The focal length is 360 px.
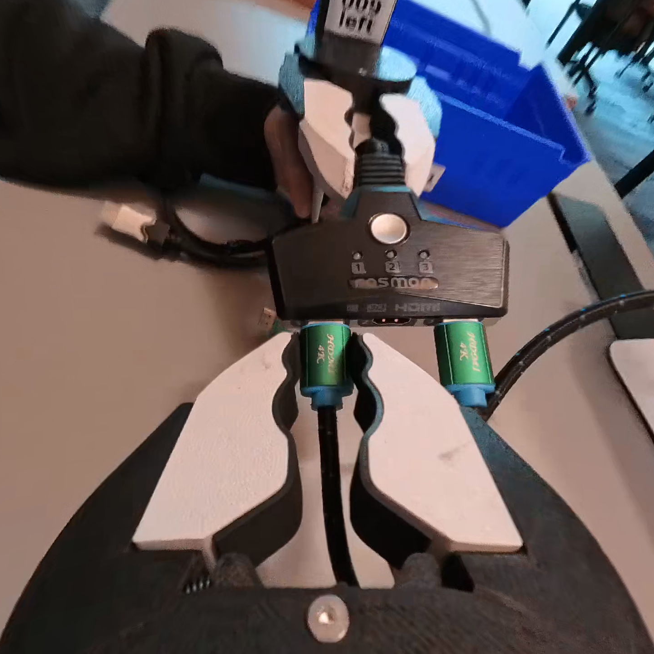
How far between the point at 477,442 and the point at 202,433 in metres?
0.063

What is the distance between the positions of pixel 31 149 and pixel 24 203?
0.037 m

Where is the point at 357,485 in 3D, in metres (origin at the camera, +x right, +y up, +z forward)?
(0.007, -0.034, 0.074)

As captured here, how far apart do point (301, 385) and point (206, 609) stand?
0.289 feet

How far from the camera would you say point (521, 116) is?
503 millimetres

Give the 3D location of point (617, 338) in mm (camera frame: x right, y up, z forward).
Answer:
(333, -17, 418)

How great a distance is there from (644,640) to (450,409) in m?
0.052

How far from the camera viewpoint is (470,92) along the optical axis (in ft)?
1.724

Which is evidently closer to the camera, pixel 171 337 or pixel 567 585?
pixel 567 585

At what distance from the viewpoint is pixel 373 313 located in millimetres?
138

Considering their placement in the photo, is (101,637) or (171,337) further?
(171,337)

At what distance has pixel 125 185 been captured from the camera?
31.0 centimetres

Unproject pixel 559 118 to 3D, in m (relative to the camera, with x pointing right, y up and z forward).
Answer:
(0.261, 0.228, 0.436)

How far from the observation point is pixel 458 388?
0.432 ft

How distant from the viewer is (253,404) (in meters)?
0.092

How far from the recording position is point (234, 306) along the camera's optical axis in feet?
0.917

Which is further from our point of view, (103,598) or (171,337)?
(171,337)

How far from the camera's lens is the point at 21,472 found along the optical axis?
18.2cm

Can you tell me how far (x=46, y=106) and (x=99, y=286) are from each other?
4.92 inches

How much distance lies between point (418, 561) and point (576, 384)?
376mm

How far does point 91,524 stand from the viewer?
0.062m
